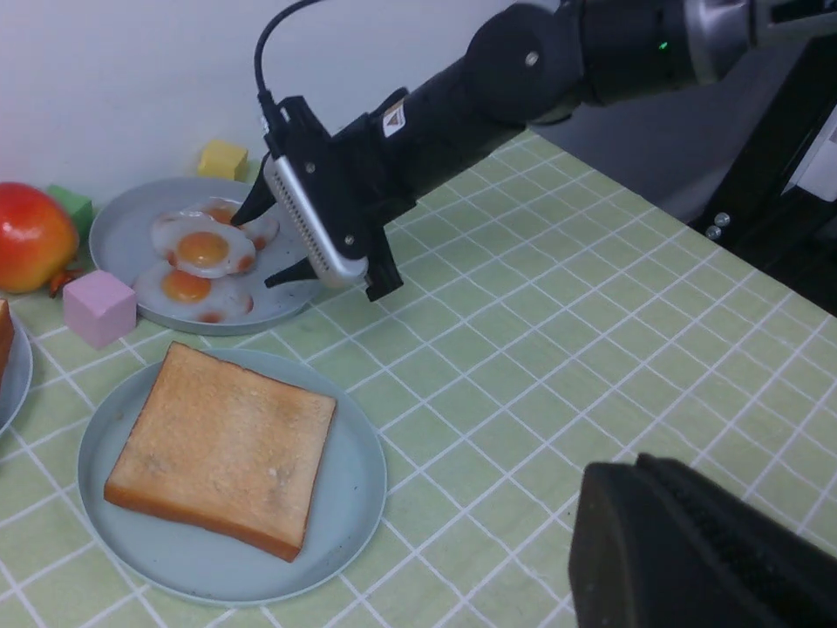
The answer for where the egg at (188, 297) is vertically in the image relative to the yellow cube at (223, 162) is down.
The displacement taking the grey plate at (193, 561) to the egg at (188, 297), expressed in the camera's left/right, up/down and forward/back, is 0.031 m to the left, 0.160 m up and 0.161 m forward.
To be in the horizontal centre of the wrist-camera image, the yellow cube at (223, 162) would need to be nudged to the right.
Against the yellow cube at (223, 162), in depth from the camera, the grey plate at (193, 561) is closer.
